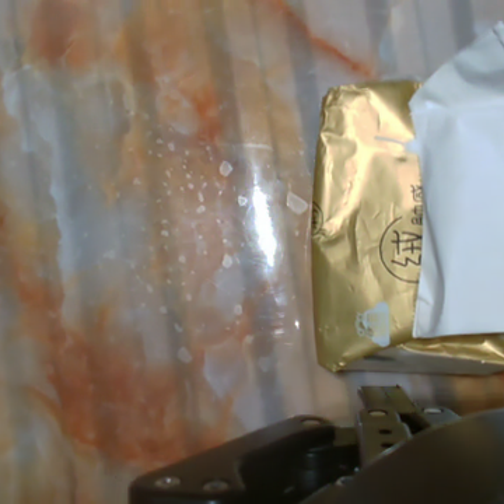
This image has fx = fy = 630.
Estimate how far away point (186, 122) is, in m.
0.353
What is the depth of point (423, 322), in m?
0.278
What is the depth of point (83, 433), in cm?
34.2
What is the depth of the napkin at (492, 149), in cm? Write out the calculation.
Actual size: about 12.3 cm
Edge pixels: (486, 33), (503, 331)
Apparent size = sqrt((503 - 486)^2 + (331 - 33)^2) = 298 px
Distance from the camera = focal length * actual size / apparent size = 630 * 12.3 / 298 = 26.0 cm
